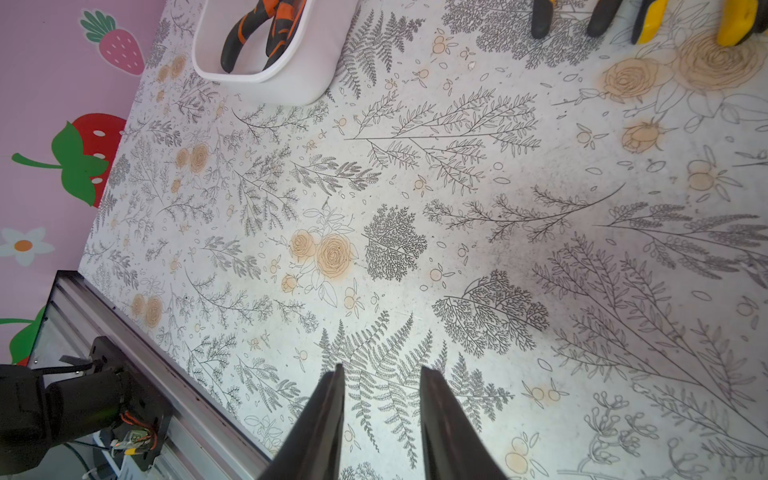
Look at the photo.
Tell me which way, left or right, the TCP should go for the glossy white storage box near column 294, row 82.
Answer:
left
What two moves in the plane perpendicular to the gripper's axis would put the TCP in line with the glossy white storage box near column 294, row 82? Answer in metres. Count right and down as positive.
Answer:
[-0.081, -0.095]
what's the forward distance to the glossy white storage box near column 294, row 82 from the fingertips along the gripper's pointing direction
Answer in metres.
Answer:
0.223
